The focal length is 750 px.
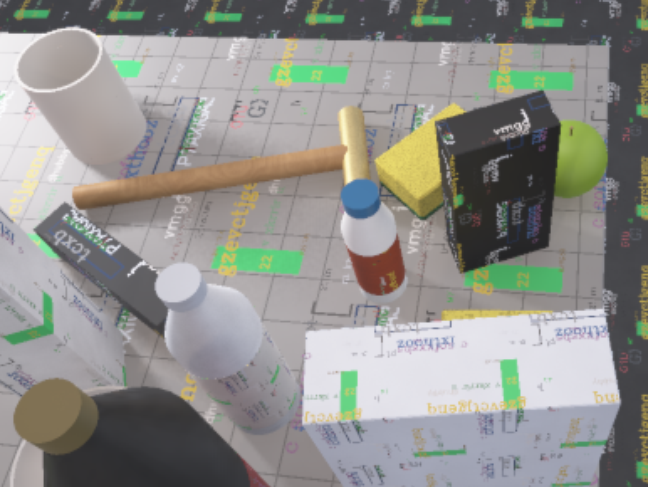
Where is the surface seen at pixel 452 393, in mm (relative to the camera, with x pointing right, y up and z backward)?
(70, -82, -403)

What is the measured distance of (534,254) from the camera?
2.258 ft

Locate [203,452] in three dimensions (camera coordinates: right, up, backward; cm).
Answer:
(-6.2, -10.9, -39.4)

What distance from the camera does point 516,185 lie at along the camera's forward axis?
1.975 feet

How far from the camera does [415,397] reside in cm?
40.6

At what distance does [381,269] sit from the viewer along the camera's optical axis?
645mm

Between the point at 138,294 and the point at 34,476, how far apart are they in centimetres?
17.4

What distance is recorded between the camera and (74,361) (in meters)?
0.625

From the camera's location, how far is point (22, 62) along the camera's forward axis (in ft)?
2.664

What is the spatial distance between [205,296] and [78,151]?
40.9cm

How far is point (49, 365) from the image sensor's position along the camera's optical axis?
621 mm

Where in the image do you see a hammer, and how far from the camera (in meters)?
(240,172), 0.783 meters

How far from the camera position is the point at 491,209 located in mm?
620
